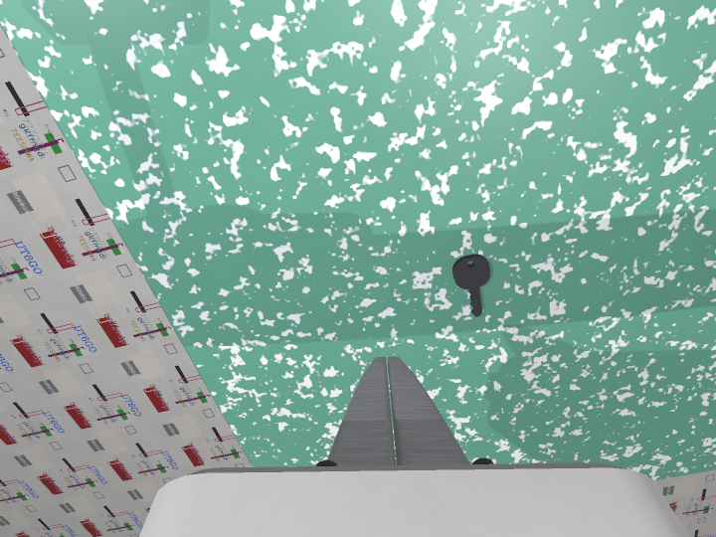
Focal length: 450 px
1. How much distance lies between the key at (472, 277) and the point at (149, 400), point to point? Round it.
44 inches
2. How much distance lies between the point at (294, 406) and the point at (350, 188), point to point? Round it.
6 inches
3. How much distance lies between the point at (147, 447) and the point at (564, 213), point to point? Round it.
51 inches
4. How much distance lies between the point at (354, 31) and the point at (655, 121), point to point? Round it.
6 inches
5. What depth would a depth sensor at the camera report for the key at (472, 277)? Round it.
10 inches
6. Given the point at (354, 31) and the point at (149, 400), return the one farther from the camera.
The point at (149, 400)
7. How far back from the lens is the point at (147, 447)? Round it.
48 inches
